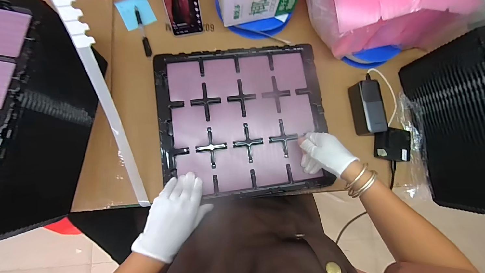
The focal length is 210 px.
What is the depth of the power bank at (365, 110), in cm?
52.7
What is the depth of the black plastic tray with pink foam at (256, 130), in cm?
47.2
